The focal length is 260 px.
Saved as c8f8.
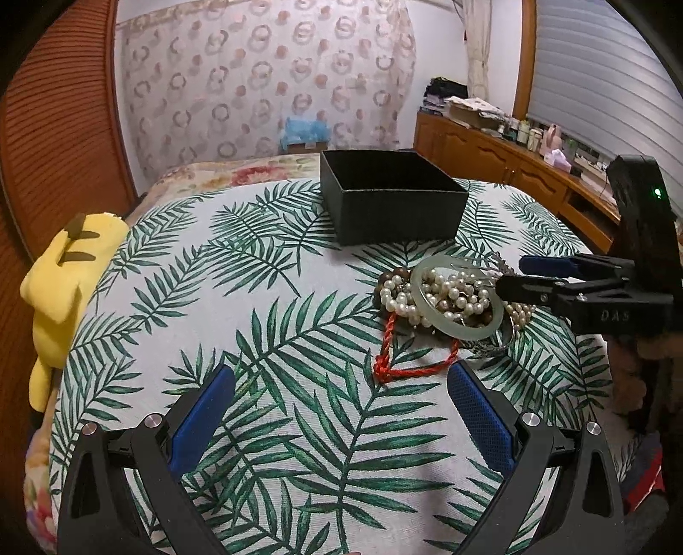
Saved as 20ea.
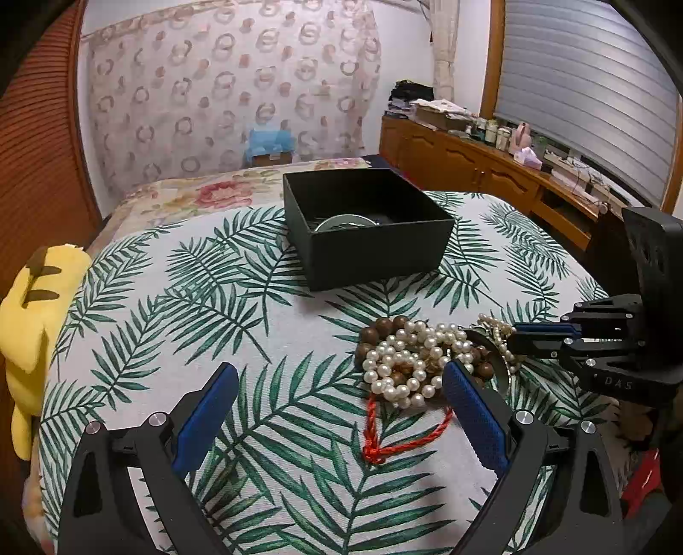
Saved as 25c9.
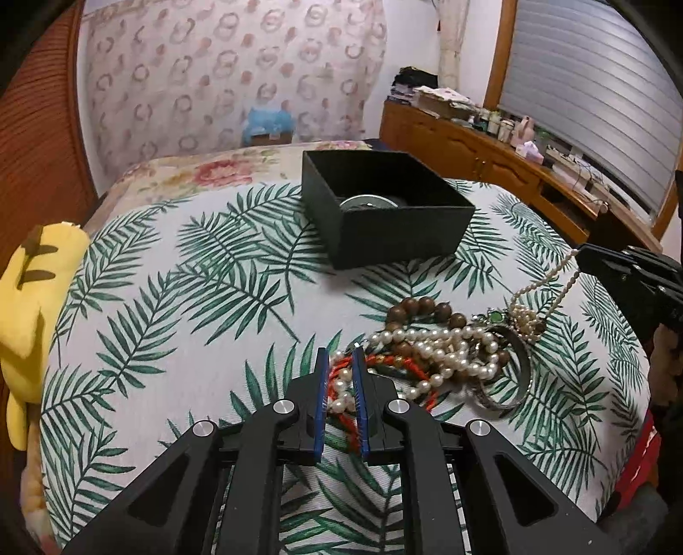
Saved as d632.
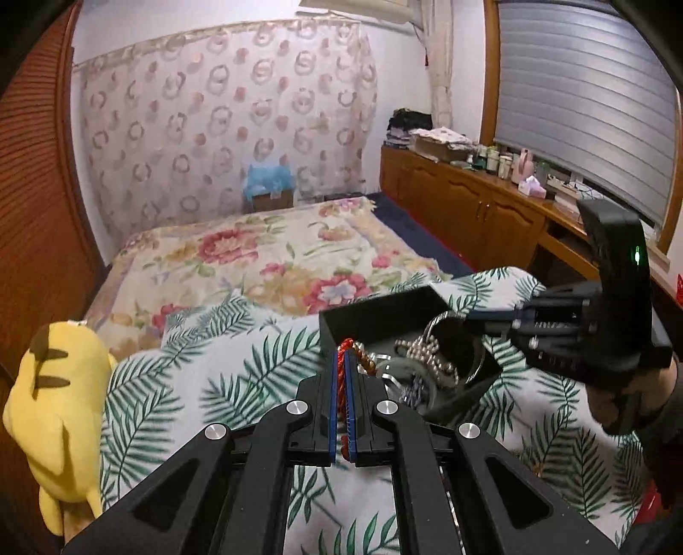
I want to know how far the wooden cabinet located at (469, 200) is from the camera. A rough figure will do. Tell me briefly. The depth is 137 cm.
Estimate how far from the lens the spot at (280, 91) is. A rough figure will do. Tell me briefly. The spot at (280, 91) sits about 145 cm away.
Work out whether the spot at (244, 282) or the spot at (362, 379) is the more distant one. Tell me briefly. The spot at (244, 282), by depth.
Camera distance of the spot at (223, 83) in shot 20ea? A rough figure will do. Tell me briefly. It's roughly 129 cm from the lens.
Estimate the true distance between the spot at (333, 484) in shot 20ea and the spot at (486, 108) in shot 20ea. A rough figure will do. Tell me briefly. It comes to 219 cm.
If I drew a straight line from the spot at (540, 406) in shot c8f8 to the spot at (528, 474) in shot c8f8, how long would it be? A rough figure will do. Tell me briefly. 13 cm or so.
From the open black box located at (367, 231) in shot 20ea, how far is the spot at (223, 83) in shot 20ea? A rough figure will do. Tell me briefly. Roughly 199 cm in a straight line.
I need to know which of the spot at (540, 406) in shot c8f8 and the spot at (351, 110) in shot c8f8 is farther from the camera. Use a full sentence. The farther one is the spot at (351, 110) in shot c8f8.
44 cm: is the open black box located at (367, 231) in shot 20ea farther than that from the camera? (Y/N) N.
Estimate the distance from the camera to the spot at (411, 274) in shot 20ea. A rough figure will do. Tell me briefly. Somewhere near 23 cm.
